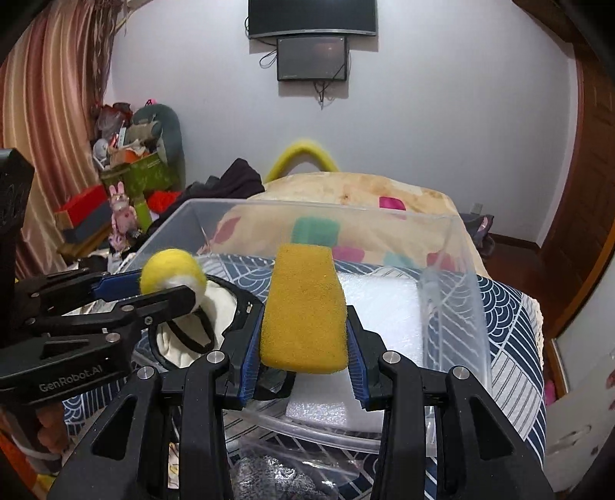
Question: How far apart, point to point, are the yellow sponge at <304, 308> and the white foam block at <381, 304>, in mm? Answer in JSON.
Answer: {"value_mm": 75}

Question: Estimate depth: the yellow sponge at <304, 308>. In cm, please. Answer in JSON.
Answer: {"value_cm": 10.8}

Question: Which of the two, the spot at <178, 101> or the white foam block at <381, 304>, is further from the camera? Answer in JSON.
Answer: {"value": "spot at <178, 101>"}

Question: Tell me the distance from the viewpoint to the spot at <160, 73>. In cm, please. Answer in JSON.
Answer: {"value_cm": 110.8}

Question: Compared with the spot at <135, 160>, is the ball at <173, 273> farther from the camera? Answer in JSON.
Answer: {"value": false}

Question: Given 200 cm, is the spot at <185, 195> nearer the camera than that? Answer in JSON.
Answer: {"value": true}

